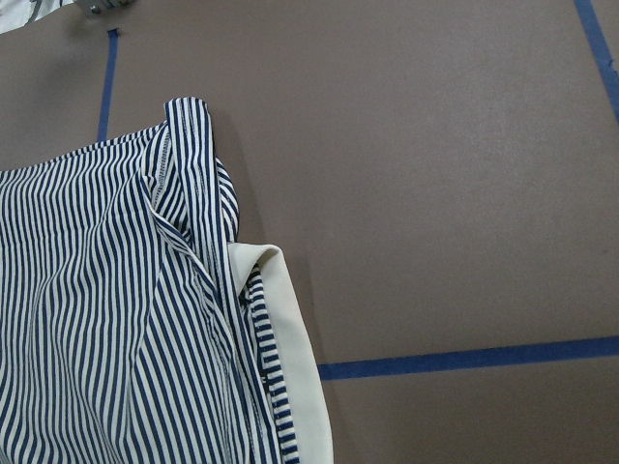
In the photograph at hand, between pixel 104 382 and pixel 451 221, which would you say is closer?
pixel 451 221

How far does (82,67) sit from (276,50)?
0.210 meters

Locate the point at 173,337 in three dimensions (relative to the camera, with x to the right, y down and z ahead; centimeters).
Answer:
(-9.4, 7.4, 30.8)

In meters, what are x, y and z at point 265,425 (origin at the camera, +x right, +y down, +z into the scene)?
(-0.027, 0.117, 0.268)

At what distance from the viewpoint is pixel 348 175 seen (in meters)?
0.320

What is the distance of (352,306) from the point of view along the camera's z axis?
0.942ft

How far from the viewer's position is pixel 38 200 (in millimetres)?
382

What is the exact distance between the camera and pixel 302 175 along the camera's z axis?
1.087ft

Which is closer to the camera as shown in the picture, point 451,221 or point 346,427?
point 346,427

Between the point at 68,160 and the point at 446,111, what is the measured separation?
0.325 m

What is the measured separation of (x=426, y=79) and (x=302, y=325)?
0.199 m

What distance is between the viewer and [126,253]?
13.74 inches

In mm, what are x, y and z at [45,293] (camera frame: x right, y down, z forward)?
(-207, 49, 350)

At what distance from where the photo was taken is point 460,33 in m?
0.333

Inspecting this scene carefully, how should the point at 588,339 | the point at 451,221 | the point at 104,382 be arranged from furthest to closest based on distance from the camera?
1. the point at 104,382
2. the point at 451,221
3. the point at 588,339

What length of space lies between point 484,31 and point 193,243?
26.4cm

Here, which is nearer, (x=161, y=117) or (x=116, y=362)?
(x=116, y=362)

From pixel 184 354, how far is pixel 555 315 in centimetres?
23.3

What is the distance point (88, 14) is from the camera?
46.6 centimetres

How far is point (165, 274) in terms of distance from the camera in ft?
1.067

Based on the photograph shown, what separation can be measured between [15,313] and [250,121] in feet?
0.803

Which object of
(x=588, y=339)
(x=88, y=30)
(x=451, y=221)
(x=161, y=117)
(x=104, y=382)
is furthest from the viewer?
(x=88, y=30)

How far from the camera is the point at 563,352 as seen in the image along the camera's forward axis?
9.63 inches
